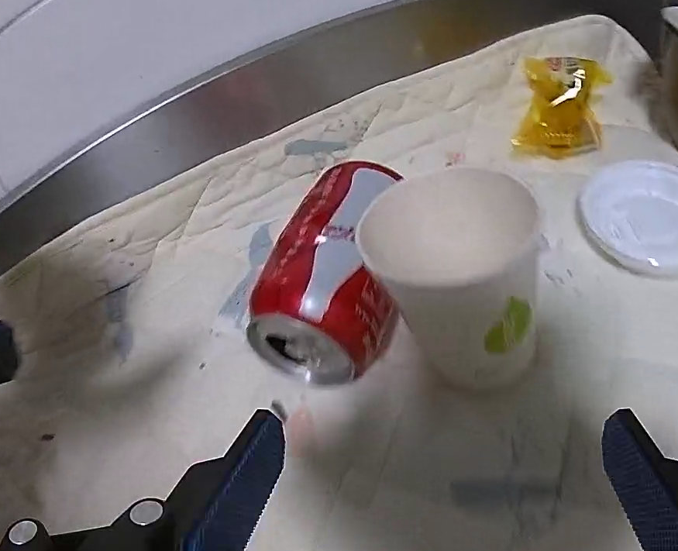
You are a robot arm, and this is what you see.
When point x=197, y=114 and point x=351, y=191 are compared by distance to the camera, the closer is point x=351, y=191.
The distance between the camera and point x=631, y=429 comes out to 3.4 inches.
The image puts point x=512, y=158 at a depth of 12.8 inches.
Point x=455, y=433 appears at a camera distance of 7.9 inches.
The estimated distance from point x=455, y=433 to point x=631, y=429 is 4.7 inches.
